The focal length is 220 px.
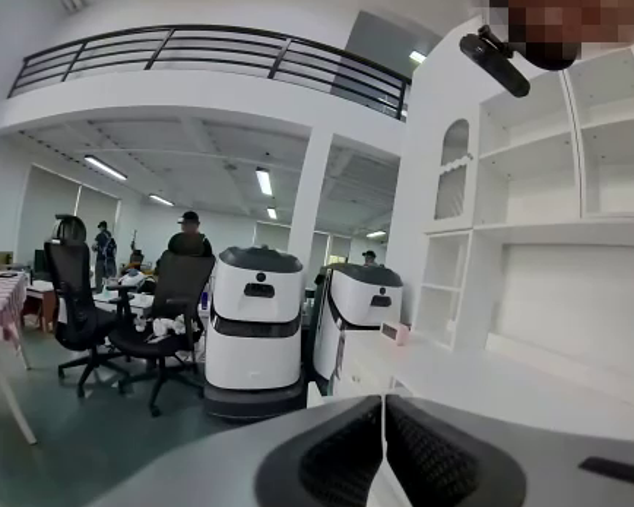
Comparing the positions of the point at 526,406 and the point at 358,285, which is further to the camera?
the point at 358,285

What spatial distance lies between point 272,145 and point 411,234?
2.301 metres

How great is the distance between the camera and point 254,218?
18.088ft

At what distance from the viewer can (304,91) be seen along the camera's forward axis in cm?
209.0

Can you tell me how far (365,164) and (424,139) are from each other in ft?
3.759

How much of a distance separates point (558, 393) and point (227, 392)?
1.580 meters

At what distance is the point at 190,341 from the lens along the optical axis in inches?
53.36

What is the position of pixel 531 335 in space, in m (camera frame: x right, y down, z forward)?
(0.851, 0.313, 0.577)

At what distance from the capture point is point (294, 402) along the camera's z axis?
1222 millimetres

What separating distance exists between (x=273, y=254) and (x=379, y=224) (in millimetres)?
3581

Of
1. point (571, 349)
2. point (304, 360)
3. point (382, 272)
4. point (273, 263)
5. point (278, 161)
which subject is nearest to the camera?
point (571, 349)

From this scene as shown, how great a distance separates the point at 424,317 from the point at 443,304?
4.79 inches

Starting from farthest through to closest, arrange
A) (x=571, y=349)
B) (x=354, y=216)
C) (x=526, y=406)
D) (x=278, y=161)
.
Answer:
(x=354, y=216) > (x=278, y=161) > (x=571, y=349) > (x=526, y=406)

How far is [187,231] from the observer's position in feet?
5.910

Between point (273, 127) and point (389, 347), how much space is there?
234.5cm

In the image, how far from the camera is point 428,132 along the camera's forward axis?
1.715 m

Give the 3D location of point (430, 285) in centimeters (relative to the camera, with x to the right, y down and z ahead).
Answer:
(51.3, 14.0, 90.8)

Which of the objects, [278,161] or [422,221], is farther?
[278,161]

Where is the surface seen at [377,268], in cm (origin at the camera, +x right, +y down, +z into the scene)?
(41.2, 9.6, 147.7)

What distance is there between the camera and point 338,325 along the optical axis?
1416 millimetres

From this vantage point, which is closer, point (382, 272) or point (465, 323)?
point (465, 323)

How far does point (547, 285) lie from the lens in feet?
1.841

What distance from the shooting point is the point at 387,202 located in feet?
13.533
